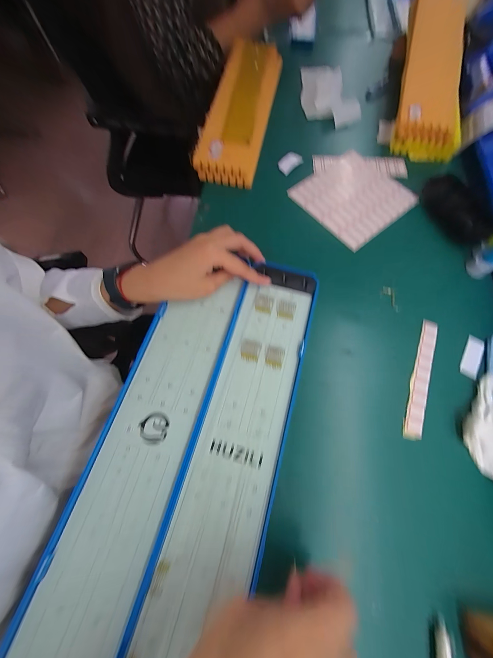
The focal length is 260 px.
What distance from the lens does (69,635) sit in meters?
0.203

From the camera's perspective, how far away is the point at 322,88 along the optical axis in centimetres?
45.6

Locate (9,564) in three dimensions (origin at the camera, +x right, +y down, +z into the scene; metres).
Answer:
(-0.206, 0.205, 0.221)

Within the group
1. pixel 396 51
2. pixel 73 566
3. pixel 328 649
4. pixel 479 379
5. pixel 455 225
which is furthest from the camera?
pixel 396 51

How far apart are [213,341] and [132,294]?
0.352 feet

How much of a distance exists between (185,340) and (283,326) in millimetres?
116

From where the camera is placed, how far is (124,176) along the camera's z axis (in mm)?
833

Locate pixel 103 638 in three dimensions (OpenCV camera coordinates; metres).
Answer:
(-0.115, 0.248, 0.202)

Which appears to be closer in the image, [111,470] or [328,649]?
[328,649]

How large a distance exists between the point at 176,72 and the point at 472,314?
2.465ft

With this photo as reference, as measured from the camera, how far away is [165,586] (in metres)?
0.212

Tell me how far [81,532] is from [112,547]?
0.104 feet

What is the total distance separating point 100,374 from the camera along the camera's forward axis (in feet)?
1.146

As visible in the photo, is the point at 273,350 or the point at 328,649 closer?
the point at 328,649

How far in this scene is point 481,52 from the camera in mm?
455

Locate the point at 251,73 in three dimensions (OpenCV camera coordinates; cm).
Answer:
(0.8, -46.0, 47.1)

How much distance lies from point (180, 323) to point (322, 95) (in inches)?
18.82

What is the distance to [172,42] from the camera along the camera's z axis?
0.543 meters

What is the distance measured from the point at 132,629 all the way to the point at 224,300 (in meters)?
0.304

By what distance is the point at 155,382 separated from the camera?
276 millimetres

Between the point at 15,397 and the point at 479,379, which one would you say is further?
the point at 479,379

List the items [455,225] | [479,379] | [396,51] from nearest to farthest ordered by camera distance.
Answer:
[479,379] → [455,225] → [396,51]

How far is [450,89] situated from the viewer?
45.3cm
